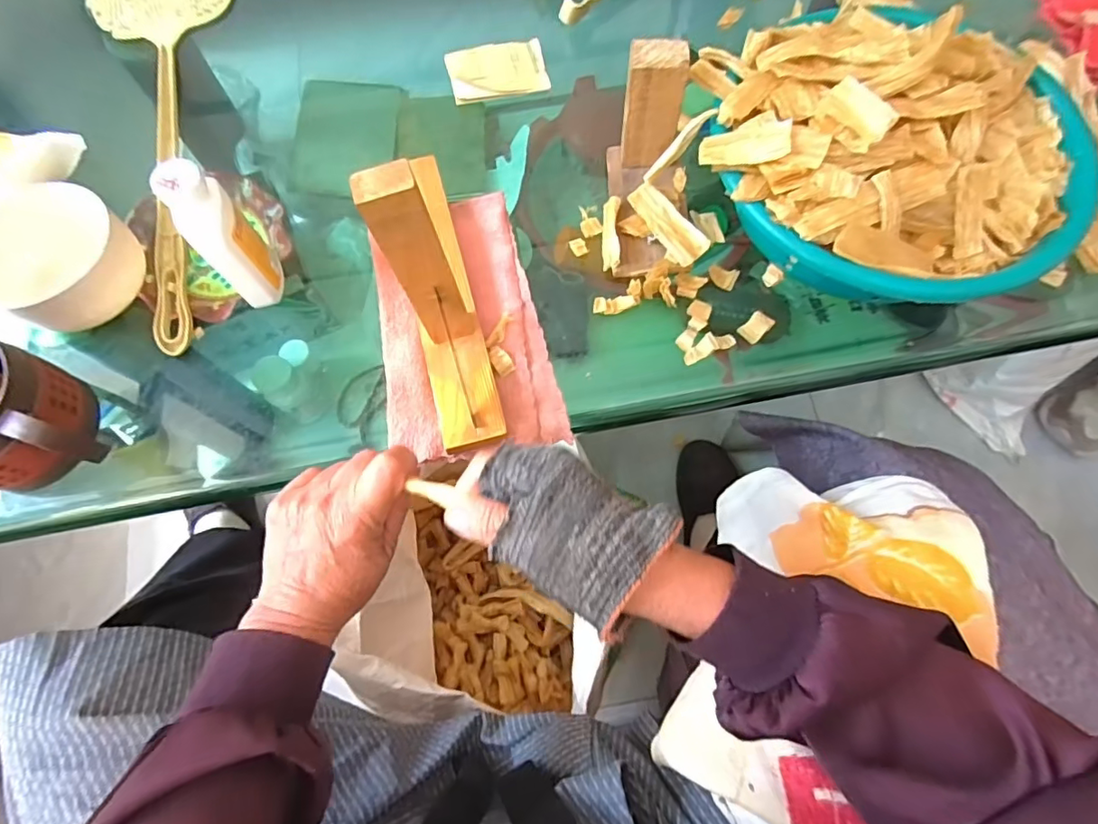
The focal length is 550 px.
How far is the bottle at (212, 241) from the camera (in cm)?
39.6
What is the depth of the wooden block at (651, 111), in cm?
43.3
